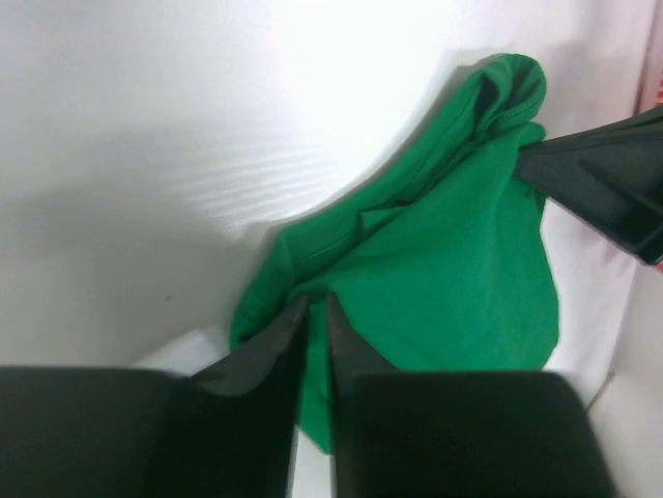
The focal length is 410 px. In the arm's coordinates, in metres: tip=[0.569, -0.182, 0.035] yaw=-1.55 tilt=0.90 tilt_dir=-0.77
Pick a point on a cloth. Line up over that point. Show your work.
Cloth: pixel (431, 254)
Spot straight below the gripper: (293, 288)
Gap right in the image ~ 0.059 m
Gap up in the image ~ 0.007 m
Image right, in the arm's axes = (cos(yaw), sin(yaw)) = (cos(-1.55), sin(-1.55)) = (0.021, -1.000)
Image up, in the arm's axes = (-sin(yaw), cos(yaw)) = (1.000, 0.021)
Move = gap right * image right + gap up * image up = 0.059 * (0.021, -1.000) + 0.007 * (1.000, 0.021) = (0.008, -0.059) m
Target = tip + move = (0.569, -0.182) + (0.008, -0.059) = (0.577, -0.241) m
Distance to move = sqrt(0.008**2 + (-0.059)**2) = 0.060 m
Lined up before the move (within 0.02 m)? 0.060 >= 0.02, so no
